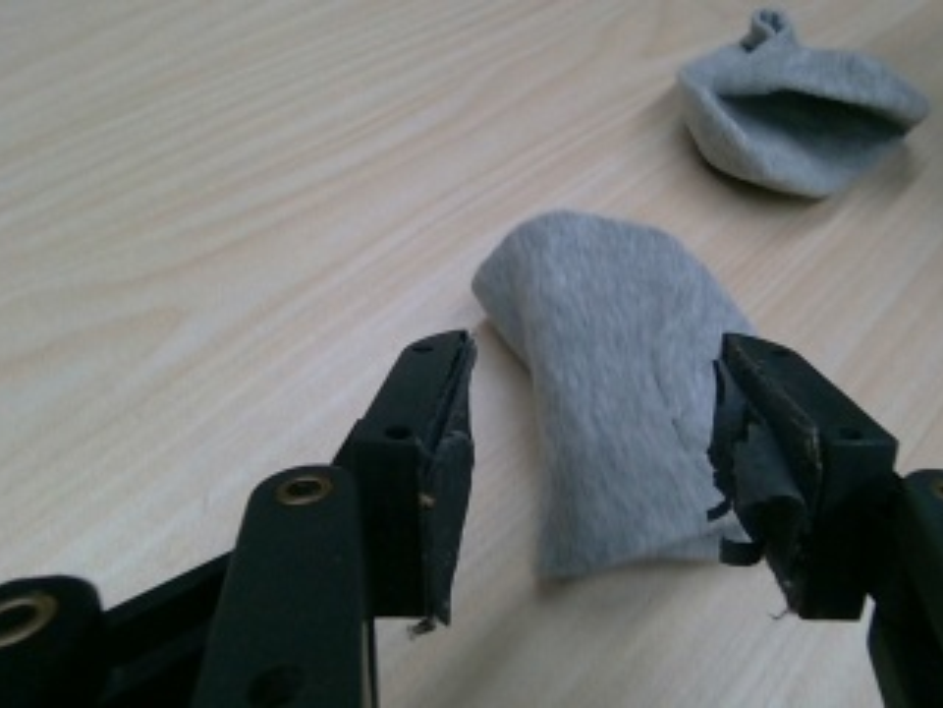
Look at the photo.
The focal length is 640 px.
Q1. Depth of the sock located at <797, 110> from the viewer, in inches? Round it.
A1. 9 inches

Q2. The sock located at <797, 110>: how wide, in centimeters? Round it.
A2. 8 centimeters

